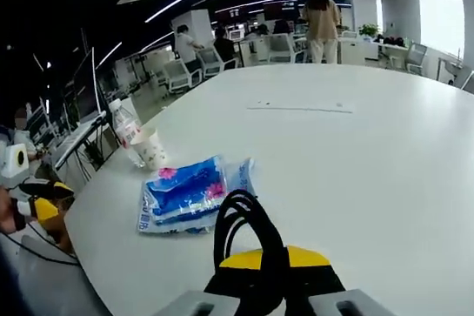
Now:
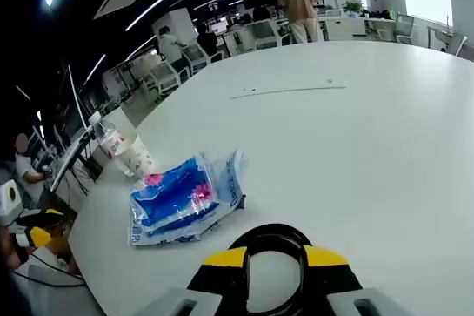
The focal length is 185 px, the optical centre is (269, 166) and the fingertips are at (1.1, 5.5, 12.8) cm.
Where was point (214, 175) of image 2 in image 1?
[227, 176]
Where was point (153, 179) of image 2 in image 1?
[166, 173]
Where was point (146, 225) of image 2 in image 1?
[156, 214]
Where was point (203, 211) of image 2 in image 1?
[216, 207]
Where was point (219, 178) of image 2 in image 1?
[231, 179]
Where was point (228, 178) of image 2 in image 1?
[240, 181]
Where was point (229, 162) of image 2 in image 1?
[242, 167]
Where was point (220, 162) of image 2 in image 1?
[233, 166]
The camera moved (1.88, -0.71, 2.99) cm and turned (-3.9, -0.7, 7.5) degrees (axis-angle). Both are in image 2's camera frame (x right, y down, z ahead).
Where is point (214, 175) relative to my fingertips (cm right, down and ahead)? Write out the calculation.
In image 1: (227, 176)
Lens distortion: too large to triangulate
Depth ≈ 25.1 cm
Right of the camera ≈ -7.7 cm
Down from the camera ≈ 1.3 cm
From the fingertips = (right, down, depth) − fingertips = (-7.7, 1.3, 25.1) − (1.1, 5.5, 12.8) = (-8.8, -4.2, 12.3) cm
Between the fingers? no
